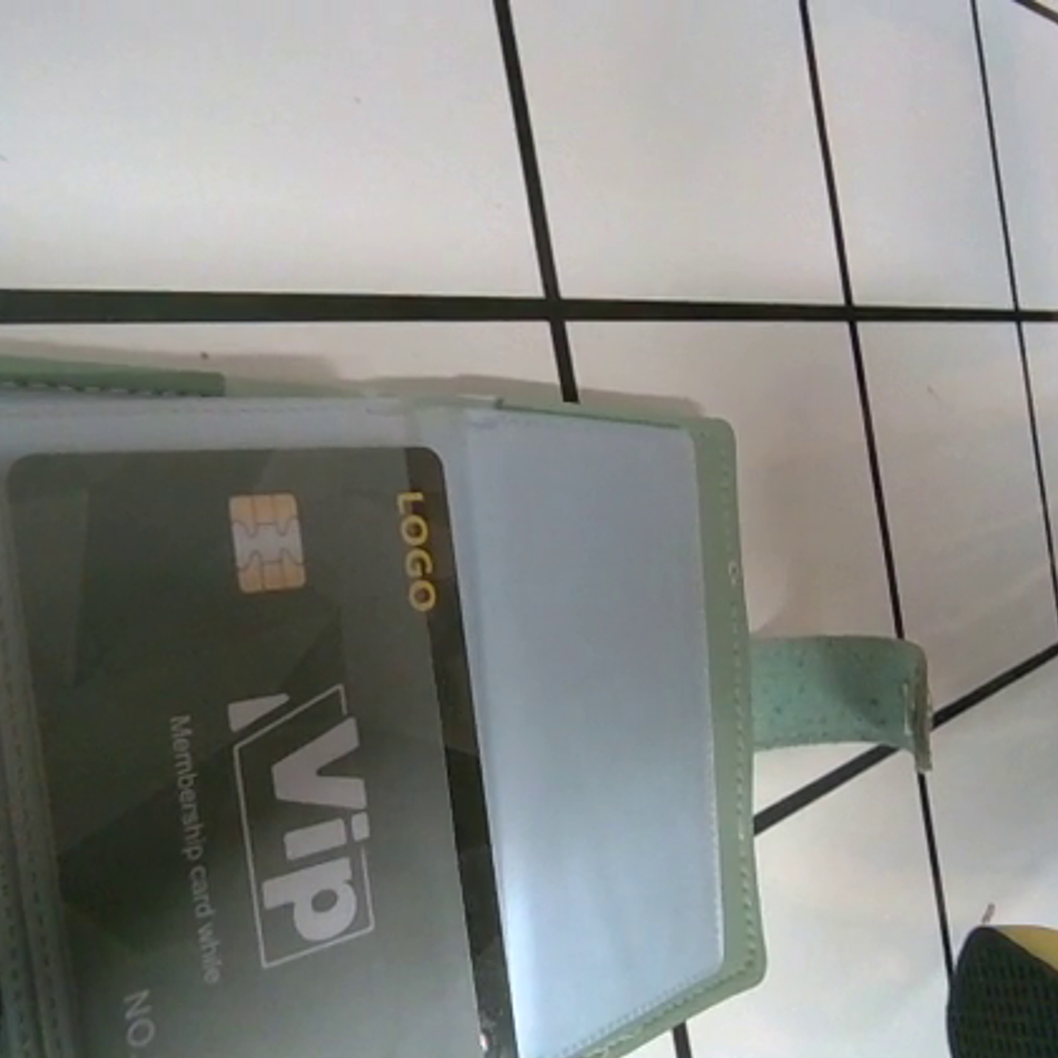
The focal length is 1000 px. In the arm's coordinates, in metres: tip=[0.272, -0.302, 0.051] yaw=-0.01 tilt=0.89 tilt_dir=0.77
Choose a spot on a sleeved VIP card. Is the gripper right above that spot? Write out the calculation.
Sleeved VIP card: at (265, 780)
Spot straight below the gripper: (303, 923)
Error right in the image ≈ -0.007 m
Error up in the image ≈ 0.017 m
Image right, in the arm's axes = (cos(yaw), sin(yaw)) = (cos(-0.01), sin(-0.01)) = (1.000, -0.010)
Image up, in the arm's axes = (-sin(yaw), cos(yaw)) = (0.010, 1.000)
Move = error right × image right + error up × image up = -0.007 × (1.000, -0.010) + 0.017 × (0.010, 1.000) = (-0.007, 0.017) m
Goal = tip + move = (0.272, -0.302) + (-0.007, 0.017) = (0.265, -0.285) m
Length of the move = √((-0.007)² + 0.017²) = 0.018 m
Lined up (within 0.02 m)? 0.018 < 0.02, so yes
